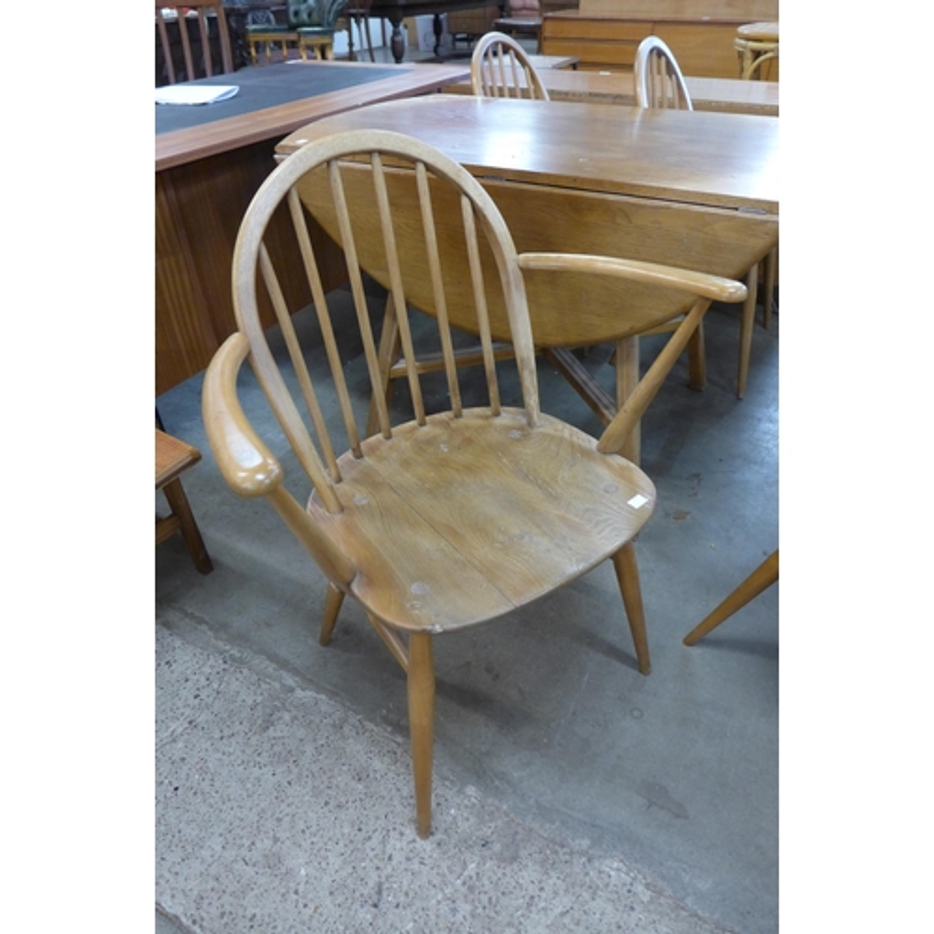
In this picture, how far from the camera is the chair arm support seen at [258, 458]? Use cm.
86.5
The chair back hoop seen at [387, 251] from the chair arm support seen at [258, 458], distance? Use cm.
47.4
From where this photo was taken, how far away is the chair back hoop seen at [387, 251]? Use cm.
123.3
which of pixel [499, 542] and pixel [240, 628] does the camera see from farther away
pixel [240, 628]
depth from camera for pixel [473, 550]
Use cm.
112.9
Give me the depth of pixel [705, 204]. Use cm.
128.4
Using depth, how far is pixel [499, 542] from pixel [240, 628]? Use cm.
60.4
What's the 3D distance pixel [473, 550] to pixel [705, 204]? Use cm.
59.8
